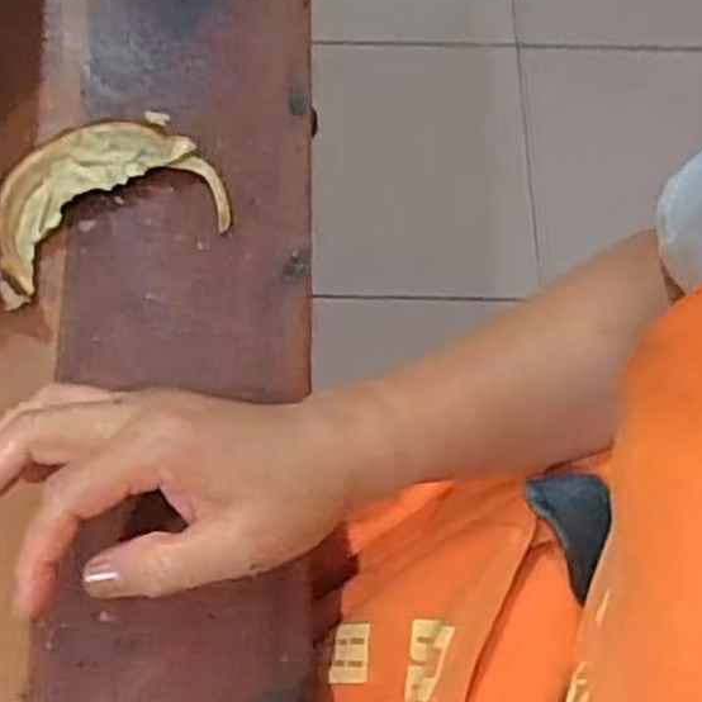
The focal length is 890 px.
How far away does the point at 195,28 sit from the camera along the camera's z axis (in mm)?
495

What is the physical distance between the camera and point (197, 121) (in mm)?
468

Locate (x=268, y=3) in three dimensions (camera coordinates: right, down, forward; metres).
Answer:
(-0.048, -0.187, 0.504)

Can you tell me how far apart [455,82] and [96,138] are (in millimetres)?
928

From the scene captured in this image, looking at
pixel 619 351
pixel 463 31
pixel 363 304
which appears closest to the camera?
pixel 619 351

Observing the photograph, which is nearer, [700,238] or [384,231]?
[700,238]

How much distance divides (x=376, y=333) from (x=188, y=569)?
0.85 meters

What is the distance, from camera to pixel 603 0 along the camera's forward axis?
4.245 feet

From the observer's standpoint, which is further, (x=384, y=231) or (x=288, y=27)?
(x=384, y=231)

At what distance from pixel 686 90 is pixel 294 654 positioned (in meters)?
1.22

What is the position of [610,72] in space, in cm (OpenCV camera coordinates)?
(35.1, -38.1, 134.3)

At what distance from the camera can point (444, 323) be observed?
1.16 m

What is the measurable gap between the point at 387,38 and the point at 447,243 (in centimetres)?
31.6

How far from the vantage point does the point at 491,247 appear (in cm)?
143.1

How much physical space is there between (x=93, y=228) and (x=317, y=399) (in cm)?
16.1

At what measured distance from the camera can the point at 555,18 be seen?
1290mm

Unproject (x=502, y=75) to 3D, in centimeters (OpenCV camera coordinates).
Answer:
(19.9, -37.4, 130.9)

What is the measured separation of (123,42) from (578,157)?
40.32 inches

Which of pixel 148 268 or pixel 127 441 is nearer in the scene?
pixel 127 441

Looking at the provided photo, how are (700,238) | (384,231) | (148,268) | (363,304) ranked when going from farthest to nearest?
(384,231), (363,304), (148,268), (700,238)

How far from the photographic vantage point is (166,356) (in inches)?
16.77

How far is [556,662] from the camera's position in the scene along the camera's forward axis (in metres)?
0.33

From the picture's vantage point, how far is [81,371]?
414 millimetres
